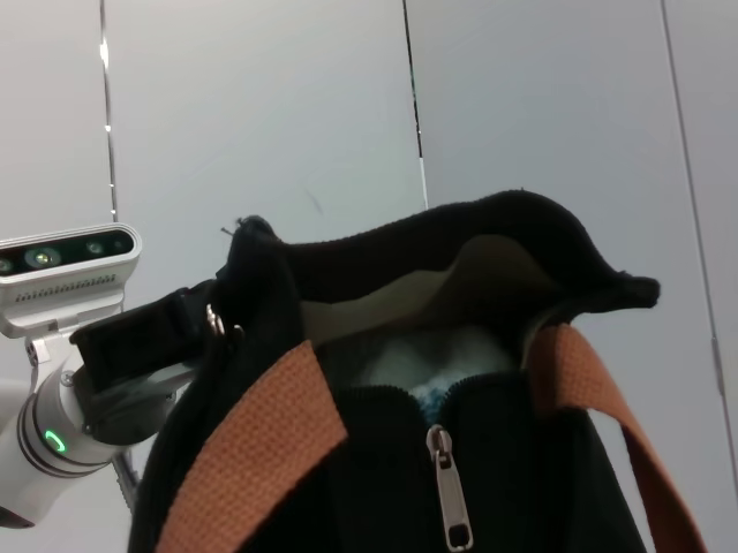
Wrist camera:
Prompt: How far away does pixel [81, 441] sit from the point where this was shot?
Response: 13.1 inches

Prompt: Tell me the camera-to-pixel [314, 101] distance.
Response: 34.9 inches

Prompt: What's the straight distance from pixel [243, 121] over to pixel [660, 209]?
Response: 19.0 inches

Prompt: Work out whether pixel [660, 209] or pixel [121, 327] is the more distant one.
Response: pixel [660, 209]

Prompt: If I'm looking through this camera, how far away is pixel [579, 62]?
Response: 27.8 inches

